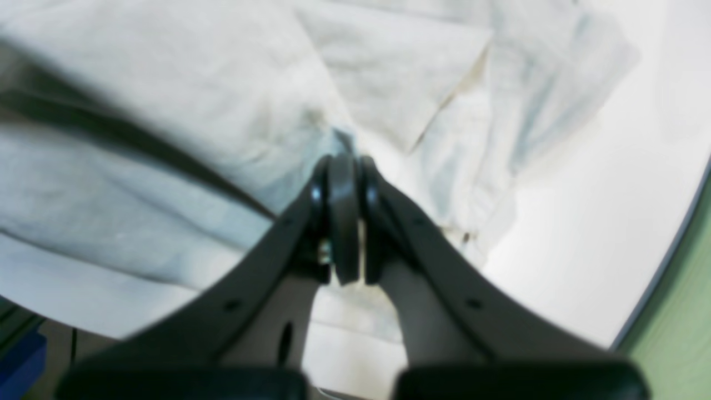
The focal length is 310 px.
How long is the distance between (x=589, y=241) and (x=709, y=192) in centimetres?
9.8

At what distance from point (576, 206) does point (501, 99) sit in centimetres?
8.5

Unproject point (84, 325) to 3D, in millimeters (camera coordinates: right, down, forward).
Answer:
(-126, 58, 140)

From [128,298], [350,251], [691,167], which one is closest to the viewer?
[350,251]

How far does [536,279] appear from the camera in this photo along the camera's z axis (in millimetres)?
183

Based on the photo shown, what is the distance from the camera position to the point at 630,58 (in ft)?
0.531

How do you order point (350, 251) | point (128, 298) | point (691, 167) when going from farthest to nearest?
1. point (691, 167)
2. point (128, 298)
3. point (350, 251)

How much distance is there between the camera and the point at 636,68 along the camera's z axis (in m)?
0.165

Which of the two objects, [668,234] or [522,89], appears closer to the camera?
[522,89]

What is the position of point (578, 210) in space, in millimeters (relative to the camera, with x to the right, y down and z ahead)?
(131, 6, 178)

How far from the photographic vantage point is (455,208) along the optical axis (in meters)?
0.143

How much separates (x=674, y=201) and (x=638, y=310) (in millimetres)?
77

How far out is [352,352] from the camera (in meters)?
0.168

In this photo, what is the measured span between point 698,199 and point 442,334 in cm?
25.0

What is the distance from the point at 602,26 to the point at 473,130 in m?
0.093

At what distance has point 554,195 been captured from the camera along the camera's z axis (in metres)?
0.172

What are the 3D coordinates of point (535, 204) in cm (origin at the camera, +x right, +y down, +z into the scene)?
(10.1, 0.2, 17.1)

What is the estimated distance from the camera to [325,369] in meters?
0.166

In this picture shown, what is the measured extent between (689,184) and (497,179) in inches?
5.95

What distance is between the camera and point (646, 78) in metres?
0.168

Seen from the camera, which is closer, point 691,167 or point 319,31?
point 319,31

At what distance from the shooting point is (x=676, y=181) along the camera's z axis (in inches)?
7.45

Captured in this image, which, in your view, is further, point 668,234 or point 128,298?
point 668,234
